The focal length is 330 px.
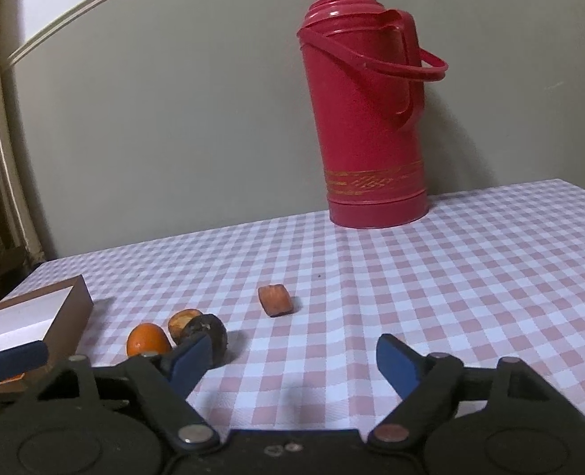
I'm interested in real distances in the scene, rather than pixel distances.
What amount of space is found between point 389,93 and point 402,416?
38.1cm

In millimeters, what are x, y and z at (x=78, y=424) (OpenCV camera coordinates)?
(-43, 37, 49)

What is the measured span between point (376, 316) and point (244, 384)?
0.11 meters

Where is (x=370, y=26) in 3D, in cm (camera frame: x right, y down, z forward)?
(9.4, -26.0, 34.1)

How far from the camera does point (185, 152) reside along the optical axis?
1.839 feet

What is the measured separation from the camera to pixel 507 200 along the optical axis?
1.413 feet

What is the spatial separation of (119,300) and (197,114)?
1.118 ft

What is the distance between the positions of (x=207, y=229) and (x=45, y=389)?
55.3cm

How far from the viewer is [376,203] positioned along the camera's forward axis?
413 mm

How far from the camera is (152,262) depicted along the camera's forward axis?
46.9 cm

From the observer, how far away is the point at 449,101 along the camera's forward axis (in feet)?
1.58

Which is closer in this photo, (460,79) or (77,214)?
(460,79)

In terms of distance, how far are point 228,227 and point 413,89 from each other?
358mm

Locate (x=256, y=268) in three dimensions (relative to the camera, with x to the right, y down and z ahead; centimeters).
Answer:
(-4.1, 3.5, 37.9)

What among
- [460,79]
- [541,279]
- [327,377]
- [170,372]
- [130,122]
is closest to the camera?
[170,372]

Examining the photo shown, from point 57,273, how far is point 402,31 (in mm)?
681

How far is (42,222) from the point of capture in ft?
2.12

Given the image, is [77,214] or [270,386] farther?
[77,214]

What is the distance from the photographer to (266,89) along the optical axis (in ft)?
1.68

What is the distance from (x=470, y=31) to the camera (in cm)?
43.3

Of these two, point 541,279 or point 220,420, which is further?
point 541,279

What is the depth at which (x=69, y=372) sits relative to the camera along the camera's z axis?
0.07m

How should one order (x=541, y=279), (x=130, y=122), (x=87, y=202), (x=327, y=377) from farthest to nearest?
(x=87, y=202), (x=130, y=122), (x=541, y=279), (x=327, y=377)
